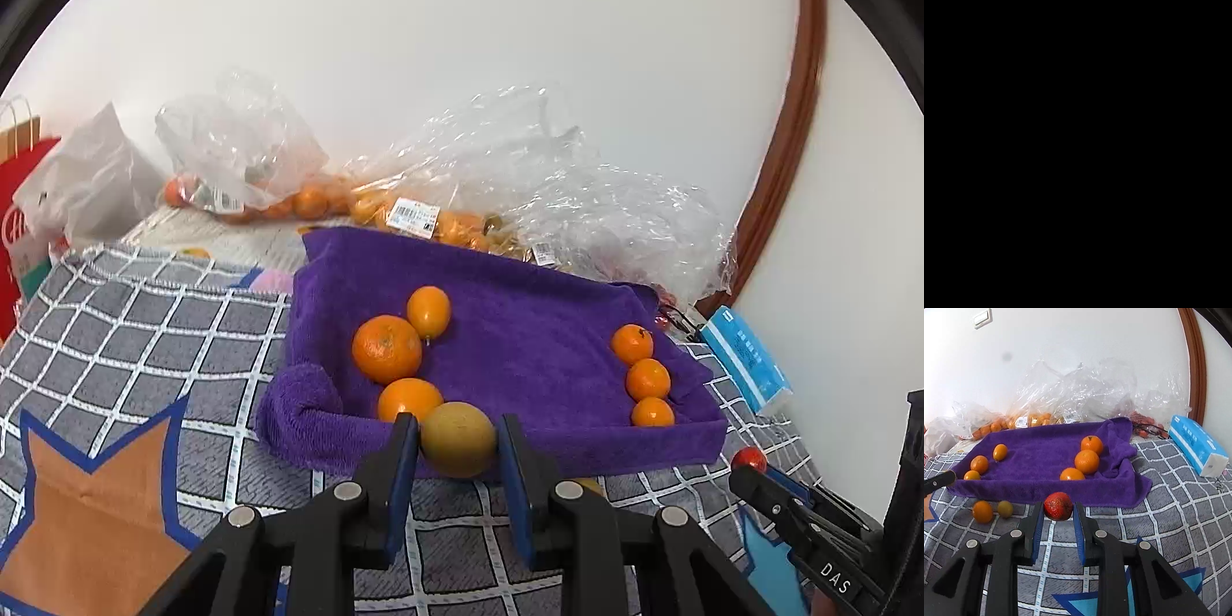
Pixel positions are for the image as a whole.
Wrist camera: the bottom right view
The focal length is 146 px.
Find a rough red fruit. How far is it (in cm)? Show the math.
Position in the image: (1058, 506)
Opposite edges: (1058, 492), (1058, 521)
Size in pixels = 521 - 492 = 29 px
True size ≈ 2.4 cm
Depth = focal length · true size / size in pixels = 146 · 2.4 / 29 = 12.1 cm
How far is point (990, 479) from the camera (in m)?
0.260
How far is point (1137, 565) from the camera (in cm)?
5.5
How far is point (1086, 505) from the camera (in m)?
0.187
